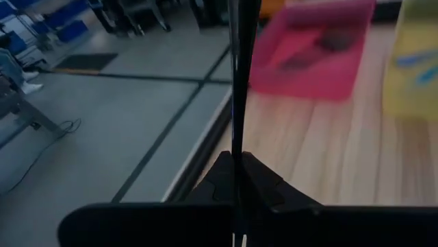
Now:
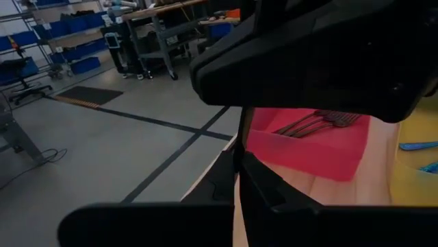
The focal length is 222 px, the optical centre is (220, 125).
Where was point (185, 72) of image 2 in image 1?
[177, 20]
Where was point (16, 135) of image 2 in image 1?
[30, 113]
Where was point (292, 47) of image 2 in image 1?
moved
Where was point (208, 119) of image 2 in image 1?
[209, 67]
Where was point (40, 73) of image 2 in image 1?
[28, 47]
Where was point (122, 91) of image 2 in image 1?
[117, 52]
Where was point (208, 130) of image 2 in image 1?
[211, 78]
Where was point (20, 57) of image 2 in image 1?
[3, 33]
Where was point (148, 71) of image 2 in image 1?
[139, 27]
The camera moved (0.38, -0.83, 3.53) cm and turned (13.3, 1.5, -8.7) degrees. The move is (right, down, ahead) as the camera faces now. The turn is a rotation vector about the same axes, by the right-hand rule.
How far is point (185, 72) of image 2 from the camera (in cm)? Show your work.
In image 1: (177, 20)
Lens distortion: small
Without the rotation = (177, 20) rotated by (-13.3, -1.5, 8.7) degrees = (186, 72)
Shift in x = 186 - 185 = 1 px, too small to triangulate
Depth by eye ≈ 364.0 cm
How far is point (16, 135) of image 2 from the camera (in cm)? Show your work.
In image 1: (30, 113)
Lens distortion: small
Without the rotation = (30, 113) rotated by (-13.3, -1.5, 8.7) degrees = (20, 135)
Shift in x = 20 - 16 = 4 px, too small to triangulate
Depth by eye ≈ 190.6 cm
